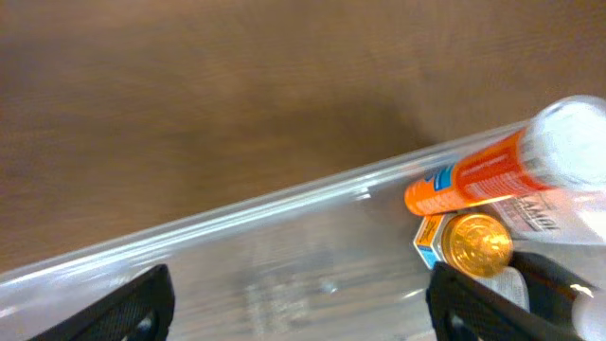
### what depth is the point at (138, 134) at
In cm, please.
24.4 centimeters

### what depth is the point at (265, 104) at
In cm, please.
25.3 centimeters

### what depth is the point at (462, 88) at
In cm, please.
26.4 centimeters

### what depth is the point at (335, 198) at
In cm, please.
24.2 centimeters

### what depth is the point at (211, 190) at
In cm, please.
23.9 centimeters

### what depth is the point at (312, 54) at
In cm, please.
26.3 centimeters

